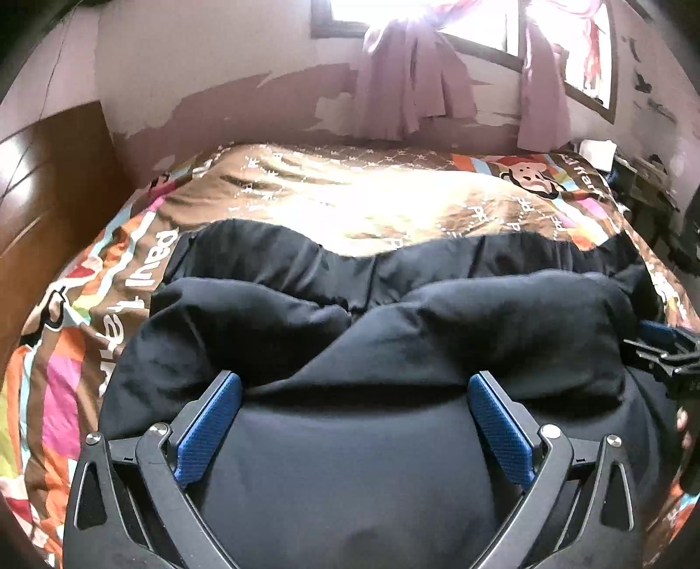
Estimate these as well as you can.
- Guess how far point (x=257, y=184) is from the lens. Spell it out.
- fifty-three centimetres
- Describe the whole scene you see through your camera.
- You are looking across a bed with a brown, multicoloured patterned cover, and a large dark padded fabric item lies in front of your gripper. Behind the bed is a wall with patchy, peeling paint and a bright window with pinkish curtains. There is a wooden panel on the left and some dark clutter on the right.
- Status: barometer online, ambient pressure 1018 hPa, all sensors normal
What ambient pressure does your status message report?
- 1018 hPa
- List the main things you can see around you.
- Dark padded item, patterned bedding, curtains, window, wooden panel, wall, grippers
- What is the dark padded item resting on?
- The dark padded item is on top of the colourful patterned bedding.
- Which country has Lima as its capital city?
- Peru
